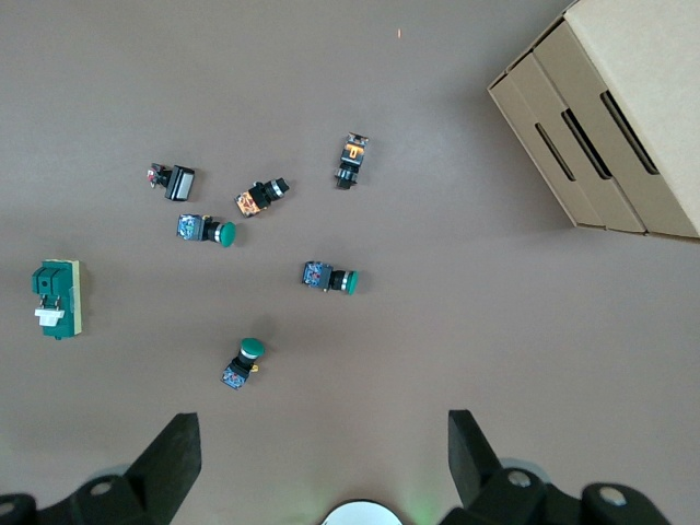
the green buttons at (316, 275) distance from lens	62.6cm
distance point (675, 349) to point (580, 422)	18.3cm
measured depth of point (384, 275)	65.1cm
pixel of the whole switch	(55, 299)
